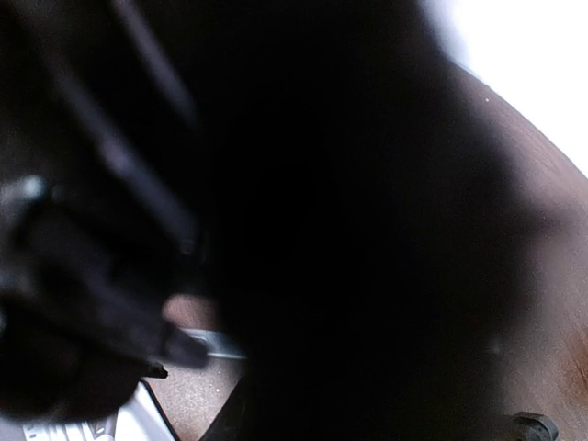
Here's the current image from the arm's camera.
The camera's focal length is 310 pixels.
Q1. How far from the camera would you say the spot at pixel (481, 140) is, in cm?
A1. 35.9

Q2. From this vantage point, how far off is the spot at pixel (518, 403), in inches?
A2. 8.2

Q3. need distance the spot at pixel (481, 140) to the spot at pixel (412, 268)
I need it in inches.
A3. 8.5

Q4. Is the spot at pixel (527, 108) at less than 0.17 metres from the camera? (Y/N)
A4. N

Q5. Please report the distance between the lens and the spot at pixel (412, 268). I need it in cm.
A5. 28.9

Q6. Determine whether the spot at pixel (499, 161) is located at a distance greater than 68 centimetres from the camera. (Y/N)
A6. N

